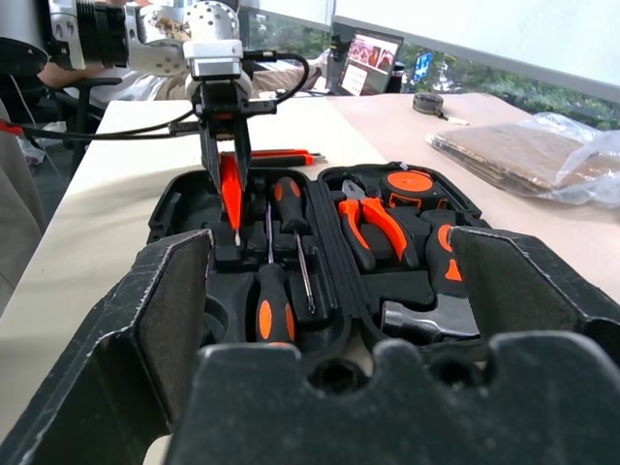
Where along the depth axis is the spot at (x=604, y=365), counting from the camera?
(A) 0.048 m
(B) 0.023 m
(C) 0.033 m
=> (A) 0.048 m
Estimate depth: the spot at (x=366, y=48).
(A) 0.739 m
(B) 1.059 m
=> (B) 1.059 m
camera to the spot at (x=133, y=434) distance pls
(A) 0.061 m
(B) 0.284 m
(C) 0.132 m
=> (A) 0.061 m
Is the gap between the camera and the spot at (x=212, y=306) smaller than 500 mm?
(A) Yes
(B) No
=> (A) Yes
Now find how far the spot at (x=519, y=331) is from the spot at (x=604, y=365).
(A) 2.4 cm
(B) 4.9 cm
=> (A) 2.4 cm
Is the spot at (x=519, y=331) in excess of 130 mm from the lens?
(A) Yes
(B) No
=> (B) No
